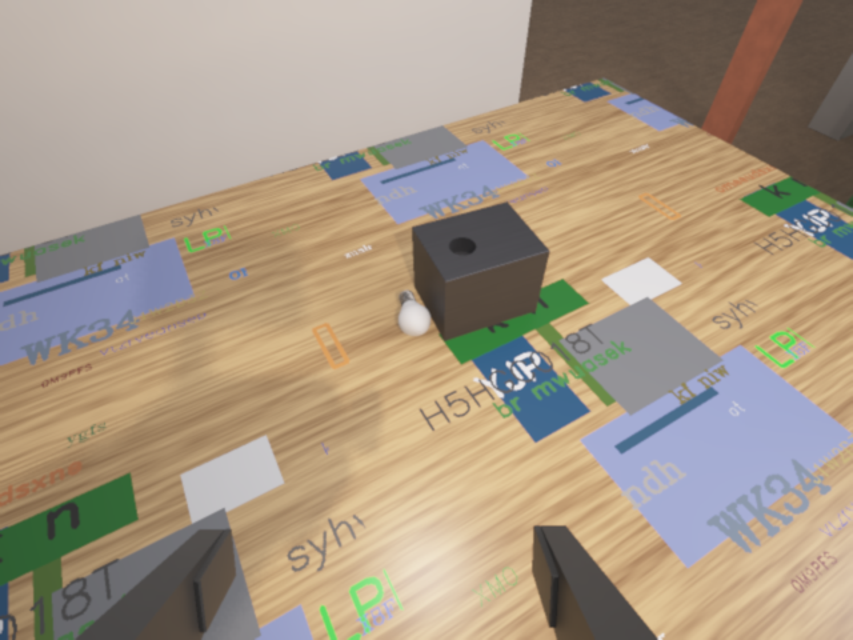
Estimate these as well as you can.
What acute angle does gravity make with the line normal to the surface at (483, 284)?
Roughly 90 deg.
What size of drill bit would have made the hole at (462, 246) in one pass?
Roughly 2 centimetres.
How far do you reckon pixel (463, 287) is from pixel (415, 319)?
Roughly 5 centimetres.
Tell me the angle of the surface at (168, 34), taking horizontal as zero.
Roughly 90 deg.
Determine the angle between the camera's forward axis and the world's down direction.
Roughly 41 deg.
